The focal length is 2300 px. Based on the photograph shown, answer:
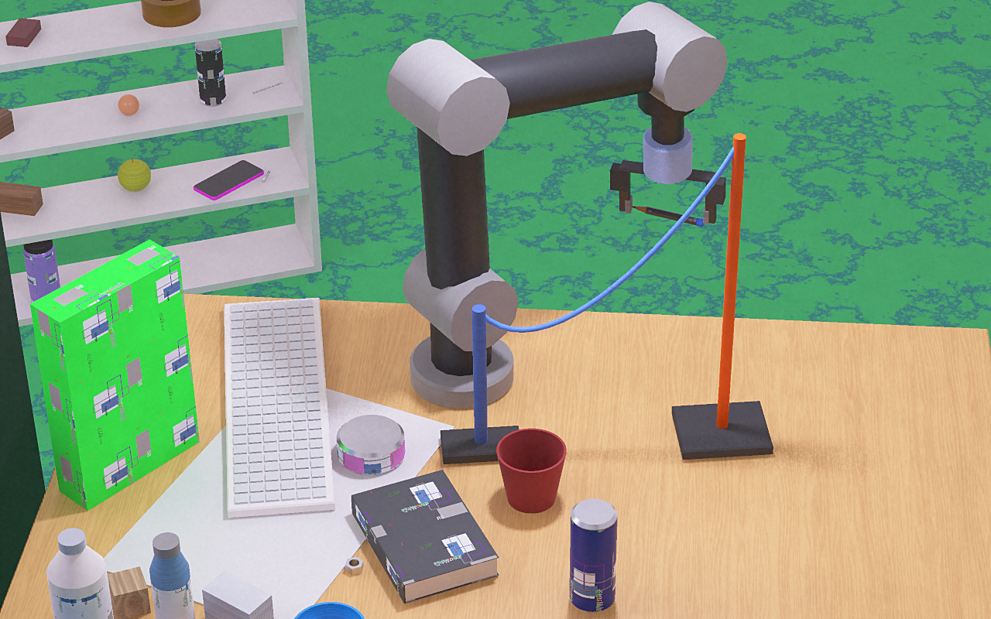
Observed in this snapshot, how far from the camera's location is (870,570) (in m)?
2.707

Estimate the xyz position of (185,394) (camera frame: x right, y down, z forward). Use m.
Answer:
(-0.385, 0.105, 2.856)

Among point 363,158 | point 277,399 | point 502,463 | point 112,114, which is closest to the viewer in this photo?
point 502,463

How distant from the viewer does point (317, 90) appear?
5495 millimetres

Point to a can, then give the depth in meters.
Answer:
[593,555], 2.596 meters

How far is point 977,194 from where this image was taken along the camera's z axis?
5096 millimetres

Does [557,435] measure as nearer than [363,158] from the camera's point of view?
Yes

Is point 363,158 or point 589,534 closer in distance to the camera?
point 589,534

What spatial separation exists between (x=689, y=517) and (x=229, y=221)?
7.983ft

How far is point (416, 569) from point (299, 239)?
2.345m

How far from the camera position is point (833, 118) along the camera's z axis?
5.365m

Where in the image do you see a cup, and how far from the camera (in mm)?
(531,468), 2832 mm

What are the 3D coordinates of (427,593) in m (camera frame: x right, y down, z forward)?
(-0.079, 0.331, 2.674)

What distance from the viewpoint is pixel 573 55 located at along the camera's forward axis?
9.226 ft

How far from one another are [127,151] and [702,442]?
269.5cm

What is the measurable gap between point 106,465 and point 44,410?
5.734 ft

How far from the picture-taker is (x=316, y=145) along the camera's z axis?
5292 millimetres

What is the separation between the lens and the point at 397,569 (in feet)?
8.761

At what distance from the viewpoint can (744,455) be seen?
2.875 m
